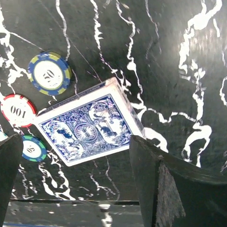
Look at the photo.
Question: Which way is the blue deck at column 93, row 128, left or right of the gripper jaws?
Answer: Right

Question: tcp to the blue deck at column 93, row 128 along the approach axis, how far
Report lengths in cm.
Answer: 3.0 cm

